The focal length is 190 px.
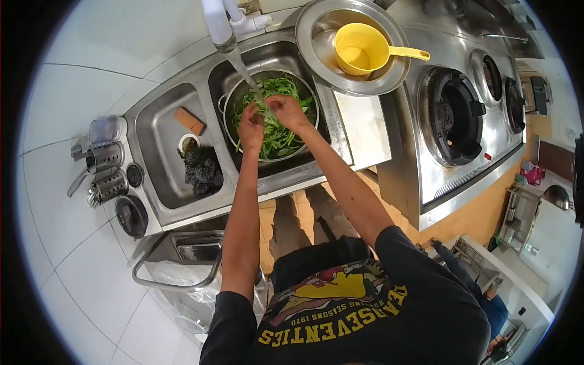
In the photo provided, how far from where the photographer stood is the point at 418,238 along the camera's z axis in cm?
149.3

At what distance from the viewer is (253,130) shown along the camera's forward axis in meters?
0.43

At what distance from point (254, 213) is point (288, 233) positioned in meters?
0.36

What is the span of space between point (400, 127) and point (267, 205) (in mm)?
1118

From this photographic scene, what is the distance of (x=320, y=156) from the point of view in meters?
0.37

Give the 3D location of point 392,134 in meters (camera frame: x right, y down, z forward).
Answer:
(0.312, -0.165, 0.587)

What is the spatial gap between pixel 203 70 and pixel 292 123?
1.223 ft

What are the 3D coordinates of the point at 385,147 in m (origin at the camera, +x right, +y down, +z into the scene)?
(0.273, -0.114, 0.569)

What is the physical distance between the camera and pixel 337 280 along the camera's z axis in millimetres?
314

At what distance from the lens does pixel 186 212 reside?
0.59 metres

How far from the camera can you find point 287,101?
15.69 inches

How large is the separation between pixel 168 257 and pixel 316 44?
49.64 inches

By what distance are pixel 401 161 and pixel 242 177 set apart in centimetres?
52.6

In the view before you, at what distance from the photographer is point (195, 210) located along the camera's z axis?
1.941 feet

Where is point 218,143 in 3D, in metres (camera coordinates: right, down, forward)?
(-0.263, -0.120, 0.532)

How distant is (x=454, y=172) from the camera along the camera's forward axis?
0.58 m

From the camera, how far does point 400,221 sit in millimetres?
1412

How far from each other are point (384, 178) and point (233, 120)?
0.67m
